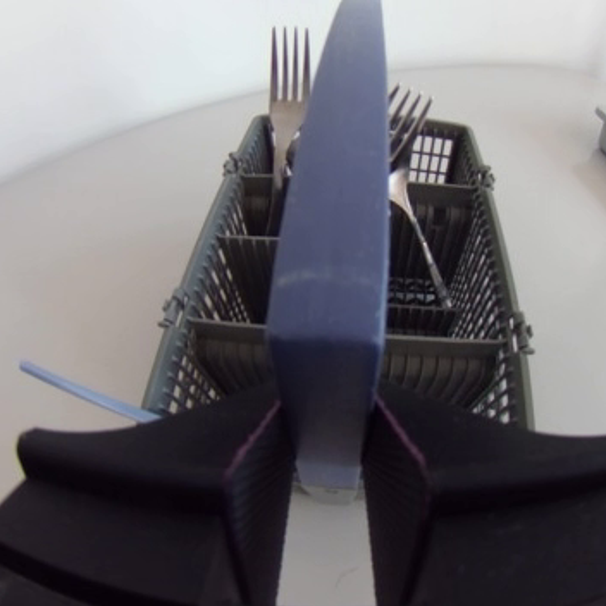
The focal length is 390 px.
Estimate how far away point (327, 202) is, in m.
0.064
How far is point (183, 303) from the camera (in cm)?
16.6
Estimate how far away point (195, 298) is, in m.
0.174
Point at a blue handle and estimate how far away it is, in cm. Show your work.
Position in the image: (334, 241)
Endpoints: (277, 247), (387, 252)
Apparent size = sqrt((387 - 277)**2 + (252 - 247)**2) = 110 px
Actual size ~ 1.7 cm
Depth = focal length * actual size / apparent size = 390 * 1.7 / 110 = 6.0 cm
